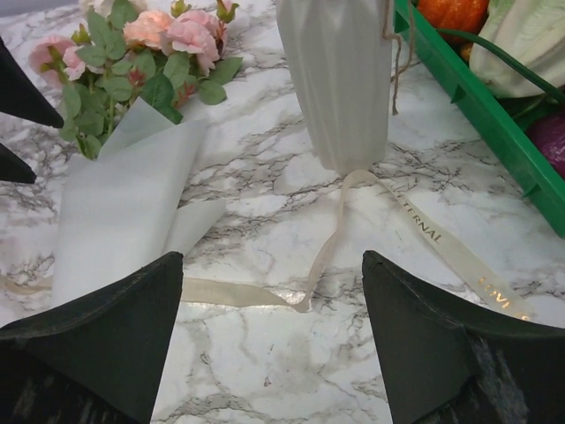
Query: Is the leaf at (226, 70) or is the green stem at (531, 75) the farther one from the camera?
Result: The leaf sits farther back.
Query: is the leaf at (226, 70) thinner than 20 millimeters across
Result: no
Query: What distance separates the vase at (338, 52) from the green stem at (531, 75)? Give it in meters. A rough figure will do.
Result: They're about 0.18 meters apart.
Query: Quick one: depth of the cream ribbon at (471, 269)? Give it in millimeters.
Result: Roughly 321 millimeters.
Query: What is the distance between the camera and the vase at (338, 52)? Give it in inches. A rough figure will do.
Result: Estimated at 9 inches.
